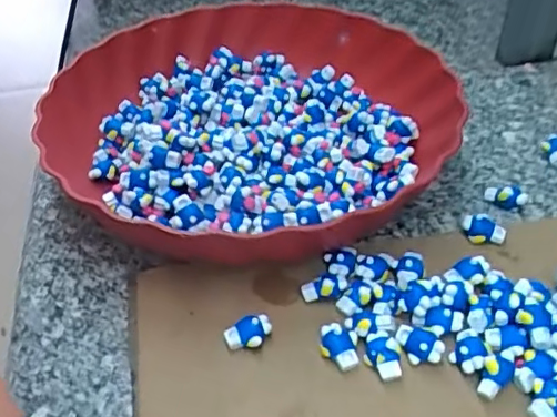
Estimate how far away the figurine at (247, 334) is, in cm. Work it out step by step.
Edge pixels: (223, 332), (272, 332)
Actual span ~ 2.3 cm
Span in the image = 272 - 223 = 49 px
Focal length ~ 650 px
Distance from the camera = focal length * actual span / span in the image = 650 * 2.3 / 49 = 30.5 cm
